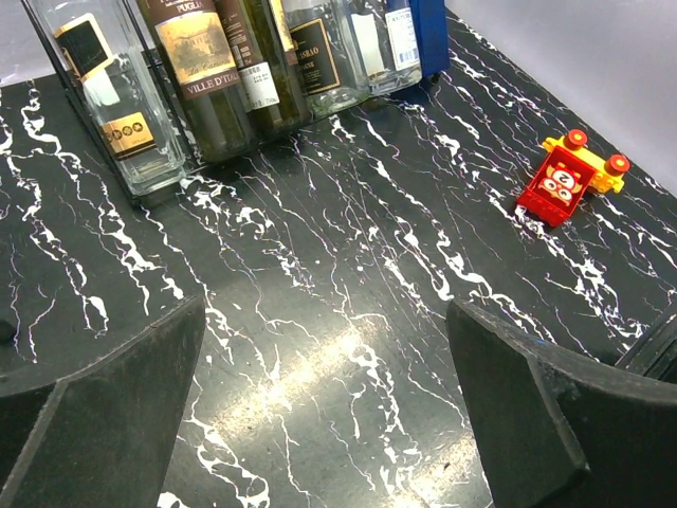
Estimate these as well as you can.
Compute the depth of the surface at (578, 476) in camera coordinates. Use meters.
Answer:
0.082
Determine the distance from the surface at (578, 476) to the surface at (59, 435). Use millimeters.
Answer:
93
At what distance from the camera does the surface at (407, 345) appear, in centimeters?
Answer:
43.9
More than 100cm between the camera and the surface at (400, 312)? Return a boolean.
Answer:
False
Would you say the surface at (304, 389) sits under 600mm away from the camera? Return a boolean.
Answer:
True
